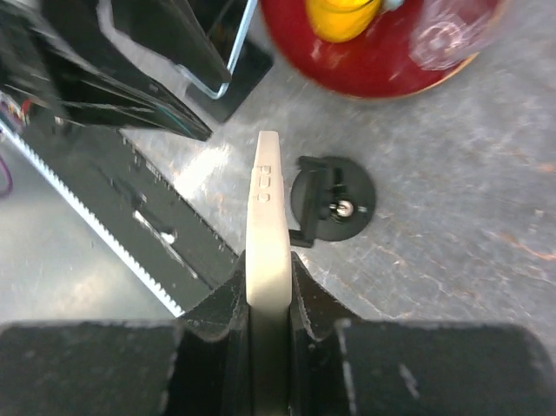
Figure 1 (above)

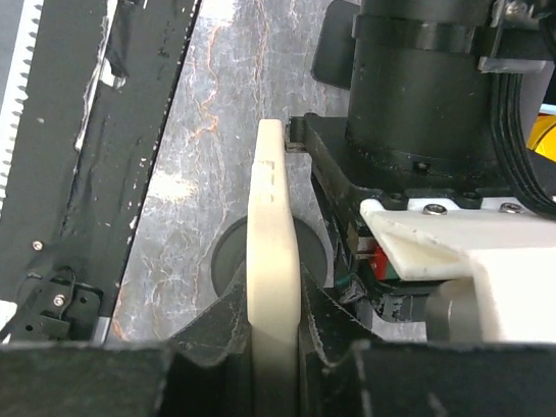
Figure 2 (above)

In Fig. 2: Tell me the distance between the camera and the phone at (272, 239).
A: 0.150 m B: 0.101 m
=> B
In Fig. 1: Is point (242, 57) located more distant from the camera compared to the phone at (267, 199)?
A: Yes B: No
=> A
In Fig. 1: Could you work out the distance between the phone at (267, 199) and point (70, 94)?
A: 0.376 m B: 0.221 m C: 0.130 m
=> C
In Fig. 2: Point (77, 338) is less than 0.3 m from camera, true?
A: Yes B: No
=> B
